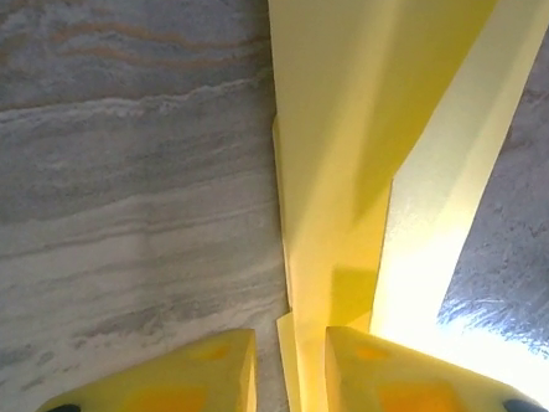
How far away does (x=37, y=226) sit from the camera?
71 mm

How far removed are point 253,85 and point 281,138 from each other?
0.45 inches

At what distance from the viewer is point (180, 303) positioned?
0.091 m

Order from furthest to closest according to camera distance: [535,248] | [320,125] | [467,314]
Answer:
[535,248] > [467,314] > [320,125]

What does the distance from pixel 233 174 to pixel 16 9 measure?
1.71 inches

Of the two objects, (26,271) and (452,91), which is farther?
(452,91)

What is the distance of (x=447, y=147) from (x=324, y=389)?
7.0 cm

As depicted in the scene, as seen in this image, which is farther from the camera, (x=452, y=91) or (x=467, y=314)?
(x=467, y=314)

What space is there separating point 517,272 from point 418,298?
6.4 cm

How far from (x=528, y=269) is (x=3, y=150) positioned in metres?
0.185

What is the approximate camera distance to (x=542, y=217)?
0.184m

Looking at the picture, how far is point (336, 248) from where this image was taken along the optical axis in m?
0.111

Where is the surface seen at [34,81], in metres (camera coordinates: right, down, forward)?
(-0.033, -0.017, 0.066)

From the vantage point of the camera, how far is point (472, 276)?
160mm

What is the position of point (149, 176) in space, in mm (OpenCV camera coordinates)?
(-21, -5, 80)

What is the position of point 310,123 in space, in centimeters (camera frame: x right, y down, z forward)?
(0.7, -1.6, 9.6)

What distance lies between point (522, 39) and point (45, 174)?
138mm

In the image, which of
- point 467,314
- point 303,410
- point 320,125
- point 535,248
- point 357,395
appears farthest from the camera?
point 535,248

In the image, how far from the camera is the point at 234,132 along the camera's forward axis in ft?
0.289

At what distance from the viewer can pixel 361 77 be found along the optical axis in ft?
0.330

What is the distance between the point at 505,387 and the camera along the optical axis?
2.68 inches

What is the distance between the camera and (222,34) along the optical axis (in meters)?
0.081

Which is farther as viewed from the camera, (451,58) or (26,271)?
(451,58)
